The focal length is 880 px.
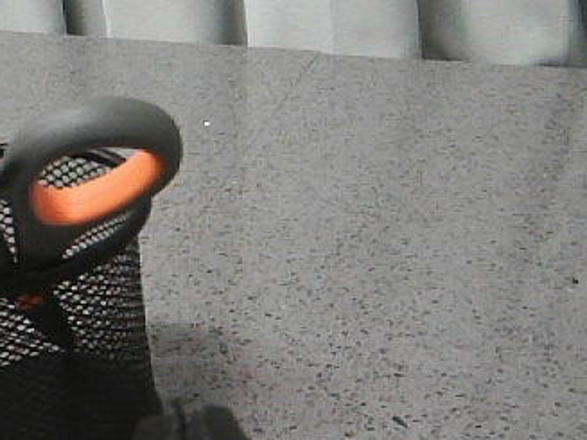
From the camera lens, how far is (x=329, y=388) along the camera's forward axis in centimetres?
33.6

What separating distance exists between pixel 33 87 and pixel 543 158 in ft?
1.105

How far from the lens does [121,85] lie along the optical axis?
0.599 meters

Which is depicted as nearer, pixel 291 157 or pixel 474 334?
pixel 474 334

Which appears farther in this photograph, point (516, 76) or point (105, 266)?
point (516, 76)

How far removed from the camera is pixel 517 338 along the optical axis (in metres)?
0.361

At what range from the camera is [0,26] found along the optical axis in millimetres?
704

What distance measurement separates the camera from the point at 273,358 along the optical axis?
0.351 metres

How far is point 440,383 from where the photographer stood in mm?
338

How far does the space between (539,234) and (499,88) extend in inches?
6.75

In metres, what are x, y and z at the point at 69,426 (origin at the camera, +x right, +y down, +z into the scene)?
(-0.070, 0.065, 0.269)

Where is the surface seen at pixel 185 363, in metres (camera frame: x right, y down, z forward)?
(-0.043, 0.057, 0.348)

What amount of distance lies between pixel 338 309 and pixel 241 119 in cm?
20.2

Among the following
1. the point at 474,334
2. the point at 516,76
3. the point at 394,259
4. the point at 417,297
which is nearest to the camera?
the point at 474,334

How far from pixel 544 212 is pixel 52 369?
0.274 meters

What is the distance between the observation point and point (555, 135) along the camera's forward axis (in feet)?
1.692

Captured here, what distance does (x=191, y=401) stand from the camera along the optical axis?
32.9 cm

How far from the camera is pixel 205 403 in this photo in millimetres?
328

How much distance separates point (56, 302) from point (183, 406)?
9.8 centimetres

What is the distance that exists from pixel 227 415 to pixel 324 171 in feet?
1.247

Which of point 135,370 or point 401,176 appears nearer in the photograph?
point 135,370

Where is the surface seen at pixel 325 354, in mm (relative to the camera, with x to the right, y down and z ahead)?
(13, 54, 353)

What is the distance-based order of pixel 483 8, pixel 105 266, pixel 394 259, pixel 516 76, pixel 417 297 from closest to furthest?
1. pixel 105 266
2. pixel 417 297
3. pixel 394 259
4. pixel 516 76
5. pixel 483 8
